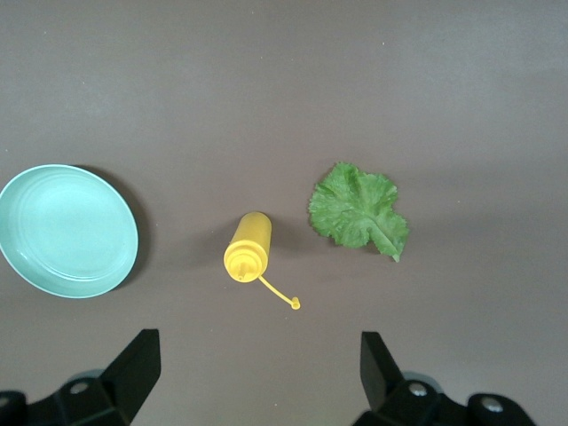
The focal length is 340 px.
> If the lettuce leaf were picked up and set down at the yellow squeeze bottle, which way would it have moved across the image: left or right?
Left.
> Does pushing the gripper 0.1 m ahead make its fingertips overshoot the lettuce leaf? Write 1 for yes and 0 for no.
0
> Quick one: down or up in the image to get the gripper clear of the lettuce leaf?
Down.
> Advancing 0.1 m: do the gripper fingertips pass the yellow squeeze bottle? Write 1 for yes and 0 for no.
0
